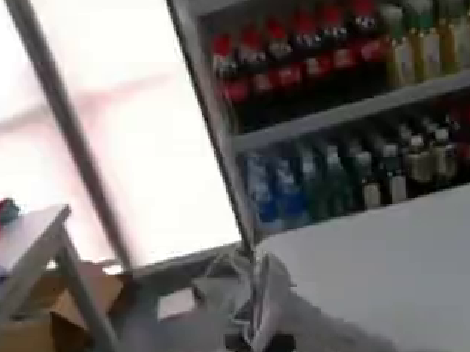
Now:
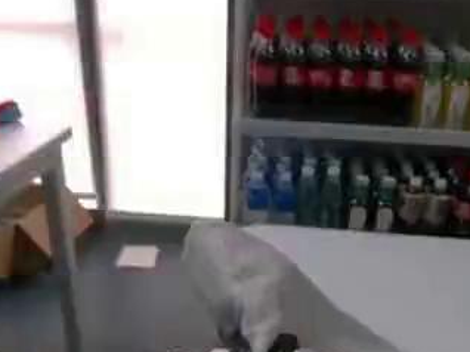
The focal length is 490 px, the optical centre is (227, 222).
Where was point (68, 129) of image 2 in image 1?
[66, 206]
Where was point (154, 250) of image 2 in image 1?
[188, 293]
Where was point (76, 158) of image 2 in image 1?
[84, 230]
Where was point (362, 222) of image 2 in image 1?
[378, 198]
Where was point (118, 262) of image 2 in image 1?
[158, 316]
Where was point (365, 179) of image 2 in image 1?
[367, 155]
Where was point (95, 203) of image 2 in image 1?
[119, 267]
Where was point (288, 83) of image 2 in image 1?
[260, 90]
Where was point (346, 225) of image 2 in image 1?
[363, 206]
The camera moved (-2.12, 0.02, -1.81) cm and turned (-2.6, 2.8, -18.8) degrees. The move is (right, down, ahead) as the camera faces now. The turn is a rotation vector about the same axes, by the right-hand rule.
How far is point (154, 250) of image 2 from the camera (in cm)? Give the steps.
In image 1: (188, 293)
Lens distortion: small
With the camera's turn undone = (188, 293) rotated by (2.6, -2.8, 18.8) degrees = (147, 251)
Disparity in x = 147 − 154 = -7 px, too small to triangulate
Estimated depth ≈ 202.3 cm
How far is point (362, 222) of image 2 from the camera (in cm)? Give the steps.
In image 1: (378, 198)
Lens distortion: small
With the camera's turn undone = (378, 198) rotated by (2.6, -2.8, 18.8) degrees = (356, 222)
Disparity in x = 356 − 362 = -6 px, too small to triangulate
Estimated depth ≈ 139.4 cm
